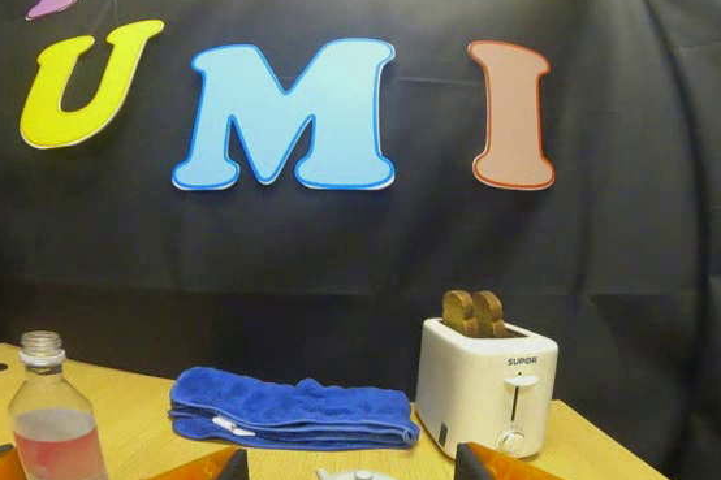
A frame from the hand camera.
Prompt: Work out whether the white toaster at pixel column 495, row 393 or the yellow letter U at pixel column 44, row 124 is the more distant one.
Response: yellow letter U

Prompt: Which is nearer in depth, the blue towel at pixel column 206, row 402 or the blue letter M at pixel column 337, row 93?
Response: blue towel

